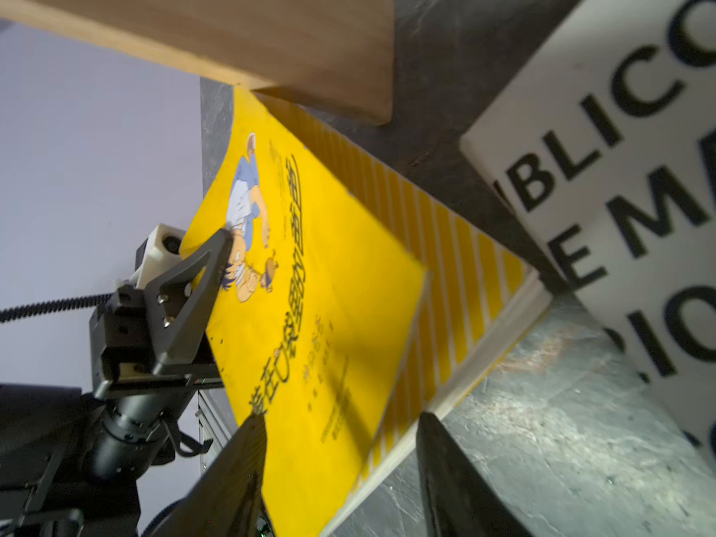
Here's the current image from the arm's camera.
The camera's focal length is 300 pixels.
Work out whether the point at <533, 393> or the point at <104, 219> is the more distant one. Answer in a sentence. The point at <104, 219> is further.
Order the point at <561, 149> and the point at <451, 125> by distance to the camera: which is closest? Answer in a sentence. The point at <561, 149> is closer.
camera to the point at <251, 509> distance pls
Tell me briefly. 87 millimetres.
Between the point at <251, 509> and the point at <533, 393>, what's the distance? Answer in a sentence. It's about 120 millimetres.
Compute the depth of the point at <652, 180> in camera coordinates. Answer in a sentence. The camera is 76 millimetres from the point at <652, 180>.
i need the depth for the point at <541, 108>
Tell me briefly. About 91 millimetres from the camera.
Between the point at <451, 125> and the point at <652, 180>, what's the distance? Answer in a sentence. The distance is about 96 millimetres.
